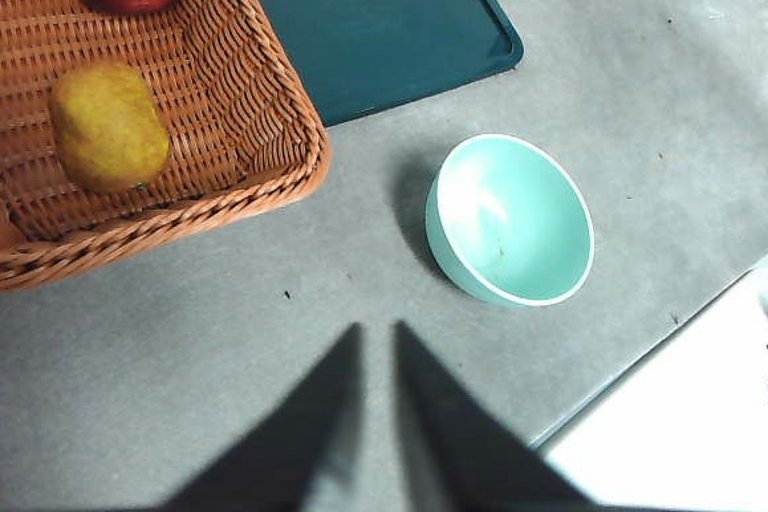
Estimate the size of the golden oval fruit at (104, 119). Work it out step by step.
True span ~ 6.7 cm
Opposite edges: (84, 67), (130, 188)
Span in pixels = sqrt((130 - 84)**2 + (188 - 67)**2) = 129 px
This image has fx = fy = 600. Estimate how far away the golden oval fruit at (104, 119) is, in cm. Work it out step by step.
Distance from the camera = focal length * true span / span in pixels = 600 * 6.7 / 129 = 31.2 cm
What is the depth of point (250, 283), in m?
0.357
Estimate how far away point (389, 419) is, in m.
0.357
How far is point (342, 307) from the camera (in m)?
0.375
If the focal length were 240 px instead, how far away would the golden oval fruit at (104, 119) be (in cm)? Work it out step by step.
Distance from the camera = focal length * true span / span in pixels = 240 * 6.7 / 129 = 12.5 cm
